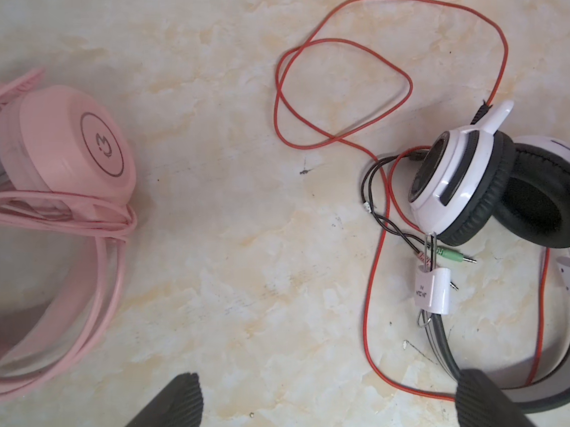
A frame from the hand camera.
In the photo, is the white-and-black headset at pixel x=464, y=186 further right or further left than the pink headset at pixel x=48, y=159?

Right.

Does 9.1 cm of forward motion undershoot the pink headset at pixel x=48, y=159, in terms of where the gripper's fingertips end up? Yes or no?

Yes.

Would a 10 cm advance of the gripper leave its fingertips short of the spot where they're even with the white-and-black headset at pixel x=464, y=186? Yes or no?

Yes.

